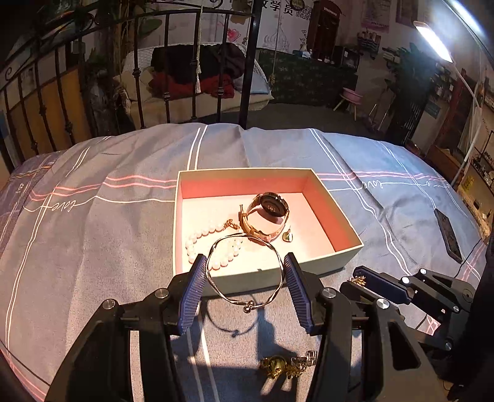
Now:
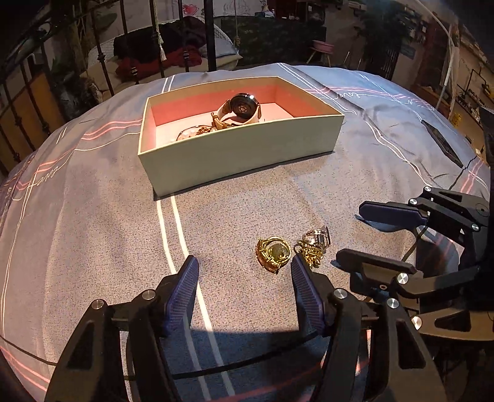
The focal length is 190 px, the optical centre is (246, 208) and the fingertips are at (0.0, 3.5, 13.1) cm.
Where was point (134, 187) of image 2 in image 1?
[159, 278]
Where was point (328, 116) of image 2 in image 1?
[348, 250]
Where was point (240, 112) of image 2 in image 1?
[268, 209]
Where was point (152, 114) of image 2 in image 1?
[181, 188]
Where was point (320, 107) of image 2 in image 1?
[344, 225]
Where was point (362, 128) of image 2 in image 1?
[376, 235]
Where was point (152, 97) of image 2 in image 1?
[184, 172]
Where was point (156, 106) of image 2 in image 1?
[186, 180]
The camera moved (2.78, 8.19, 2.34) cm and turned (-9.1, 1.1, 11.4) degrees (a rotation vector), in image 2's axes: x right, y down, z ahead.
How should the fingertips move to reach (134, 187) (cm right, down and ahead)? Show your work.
In image 1: (159, 278)
Lens distortion: too large to triangulate
Depth by eye: about 16.1 cm
Right of the camera: about -10.9 cm
Down from the camera: about -2.0 cm
From the fingertips = (right, down, depth) - fingertips = (-10.9, -2.0, 16.1) - (0.0, 3.5, 13.1) = (-10.9, -5.5, 3.0) cm
Would the fingertips close on that exact spot? no
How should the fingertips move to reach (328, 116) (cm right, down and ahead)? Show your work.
In image 1: (348, 250)
Lens distortion: too large to triangulate
Depth by eye: about 15.6 cm
Right of the camera: about 7.9 cm
Down from the camera: about -8.9 cm
From the fingertips = (right, down, depth) - fingertips = (7.9, -8.9, 15.6) - (0.0, 3.5, 13.1) = (7.9, -12.4, 2.5) cm
Would the fingertips close on that exact spot? no
